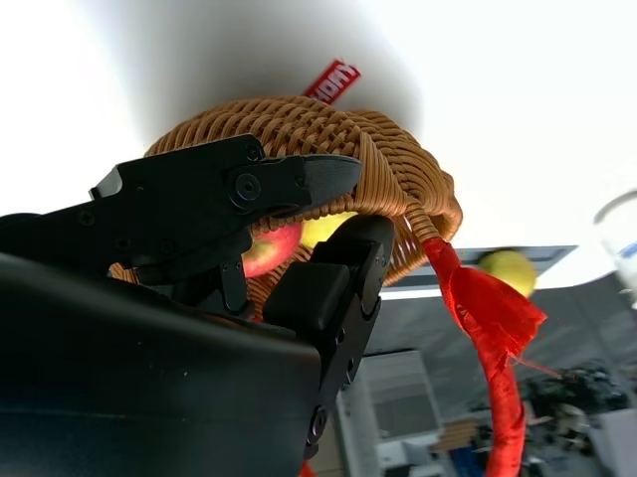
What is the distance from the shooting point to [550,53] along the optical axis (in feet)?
0.859

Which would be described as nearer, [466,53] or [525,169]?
[466,53]

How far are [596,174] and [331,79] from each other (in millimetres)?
297

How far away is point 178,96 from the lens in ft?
0.769

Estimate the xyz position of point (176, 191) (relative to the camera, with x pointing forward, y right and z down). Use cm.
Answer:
(7.7, -2.8, -1.0)

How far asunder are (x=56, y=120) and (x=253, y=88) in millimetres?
119

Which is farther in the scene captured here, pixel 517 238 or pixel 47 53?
pixel 517 238

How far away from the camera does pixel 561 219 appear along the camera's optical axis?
44.2 centimetres

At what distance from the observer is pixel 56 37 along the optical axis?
0.632 ft

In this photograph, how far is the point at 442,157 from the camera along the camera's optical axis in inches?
12.90

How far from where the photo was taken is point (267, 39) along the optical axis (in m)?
0.215

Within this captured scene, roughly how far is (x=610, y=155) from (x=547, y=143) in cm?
7.3

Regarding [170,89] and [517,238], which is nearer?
[170,89]

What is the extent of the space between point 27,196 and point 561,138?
1.394 feet

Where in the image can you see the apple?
[271, 248]

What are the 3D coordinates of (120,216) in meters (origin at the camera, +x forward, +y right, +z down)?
(0.072, -0.037, -0.005)

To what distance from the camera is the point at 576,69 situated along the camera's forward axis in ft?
0.911

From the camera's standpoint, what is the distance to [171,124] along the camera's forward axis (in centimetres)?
25.0
